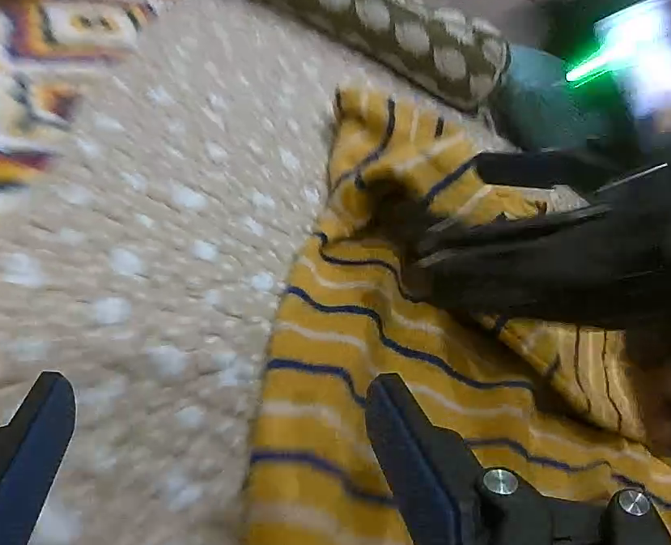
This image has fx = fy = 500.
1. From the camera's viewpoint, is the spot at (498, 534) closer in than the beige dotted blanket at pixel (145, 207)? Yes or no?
yes
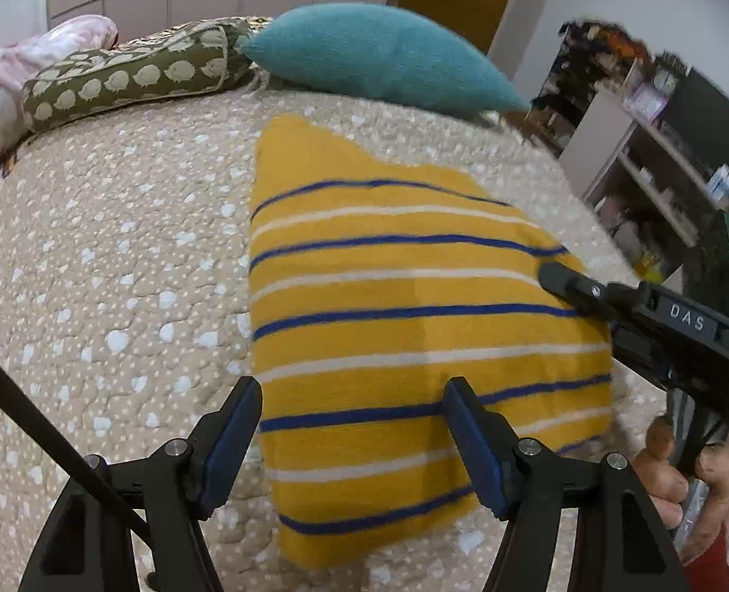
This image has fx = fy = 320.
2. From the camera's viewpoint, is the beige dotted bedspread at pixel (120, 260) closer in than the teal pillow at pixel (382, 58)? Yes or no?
yes
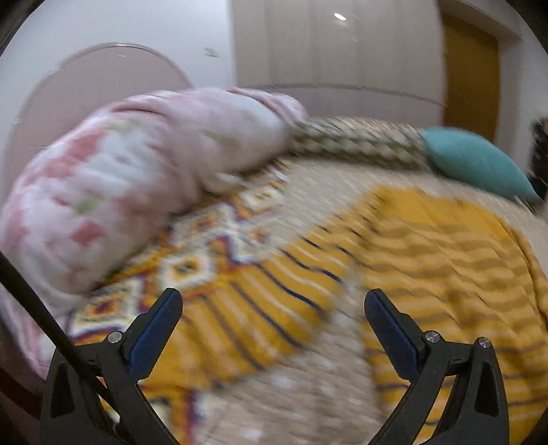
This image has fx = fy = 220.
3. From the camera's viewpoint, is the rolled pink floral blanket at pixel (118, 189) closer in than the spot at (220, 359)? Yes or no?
no
